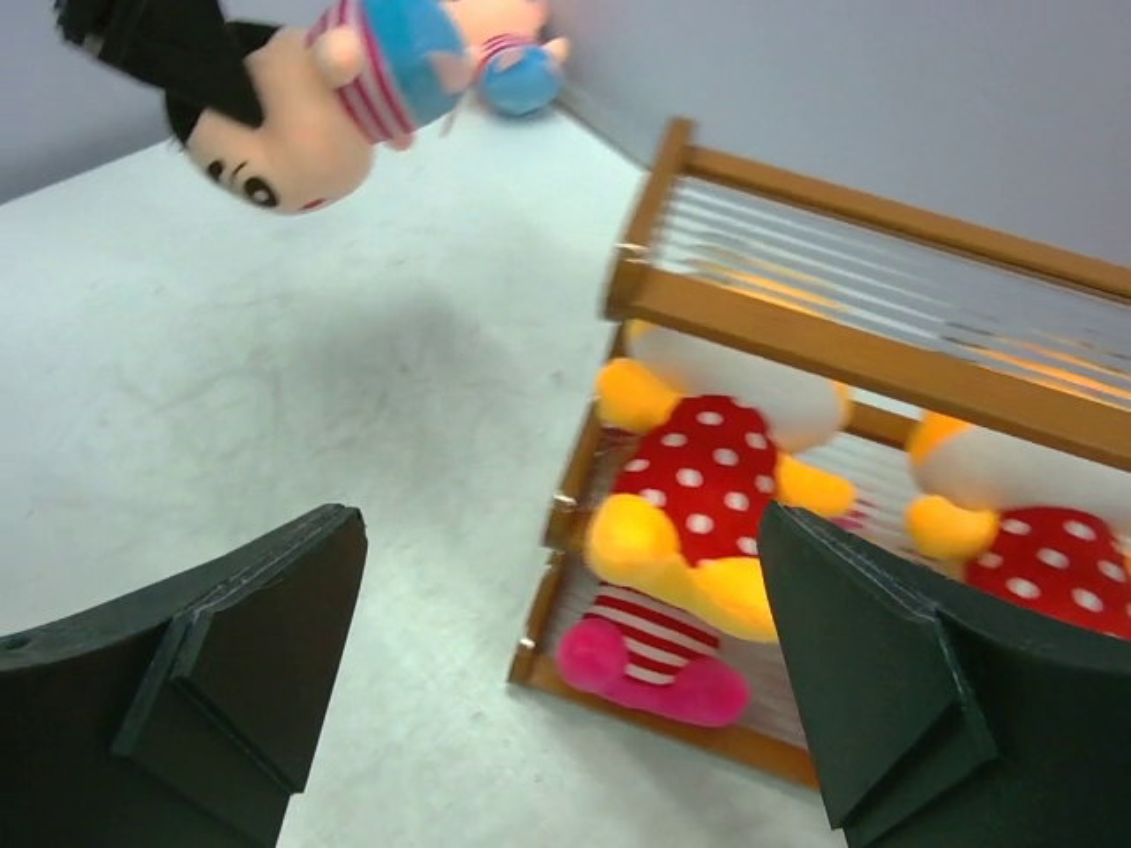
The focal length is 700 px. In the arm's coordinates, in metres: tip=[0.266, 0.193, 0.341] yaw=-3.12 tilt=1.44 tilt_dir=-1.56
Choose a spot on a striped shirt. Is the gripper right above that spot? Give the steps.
Striped shirt: pixel (661, 635)
Going straight down, the gripper lands at: (518, 745)
Error right in the picture ≈ 0.078 m
Error up in the picture ≈ 0.047 m
Picture right, in the arm's axes = (cos(yaw), sin(yaw)) = (cos(-3.12), sin(-3.12)) = (-1.000, -0.022)
Picture up, in the arm's axes = (-sin(yaw), cos(yaw)) = (0.022, -1.000)
Move = error right * picture right + error up * picture up = 0.078 * (-1.000, -0.022) + 0.047 * (0.022, -1.000) = (-0.077, -0.049) m
New position = tip + move = (0.266, 0.193) + (-0.077, -0.049) = (0.189, 0.144) m
Distance to move = sqrt((-0.077)^2 + (-0.049)^2) = 0.091 m
Lined up (within 0.02 m)? 0.091 >= 0.02, so no
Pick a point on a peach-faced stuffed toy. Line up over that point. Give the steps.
Peach-faced stuffed toy: pixel (350, 83)
Going straight down, the gripper lands at: (518, 745)
Error right in the picture ≈ -0.106 m
Error up in the picture ≈ 0.289 m
Picture right, in the arm's axes = (cos(yaw), sin(yaw)) = (cos(-3.12), sin(-3.12)) = (-1.000, -0.022)
Picture up, in the arm's axes = (-sin(yaw), cos(yaw)) = (0.022, -1.000)
Move = error right * picture right + error up * picture up = -0.106 * (-1.000, -0.022) + 0.289 * (0.022, -1.000) = (0.112, -0.287) m
New position = tip + move = (0.266, 0.193) + (0.112, -0.287) = (0.378, -0.094) m
Distance to move = sqrt(0.112^2 + (-0.287)^2) = 0.308 m
Lined up already (within 0.02 m)? 0.308 >= 0.02, so no
